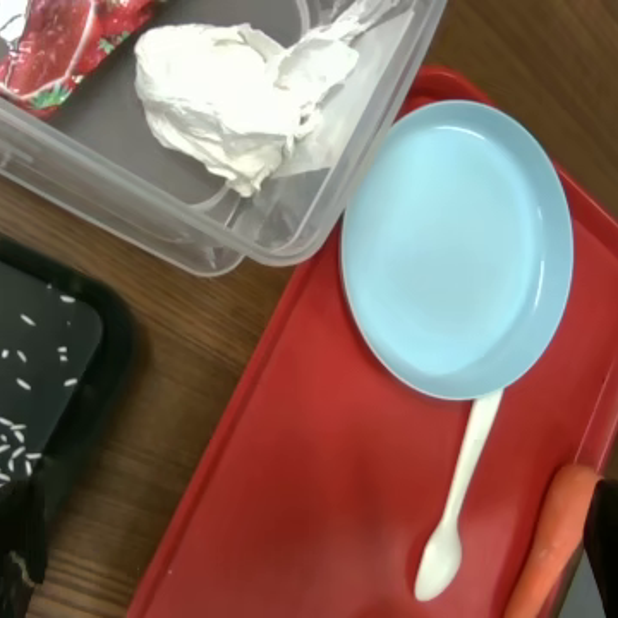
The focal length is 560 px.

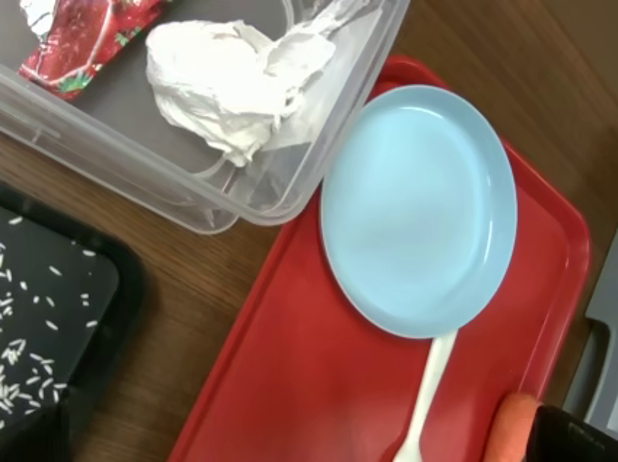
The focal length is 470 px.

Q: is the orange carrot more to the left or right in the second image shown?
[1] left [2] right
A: 2
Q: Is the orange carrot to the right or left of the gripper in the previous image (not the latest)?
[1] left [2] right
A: 2
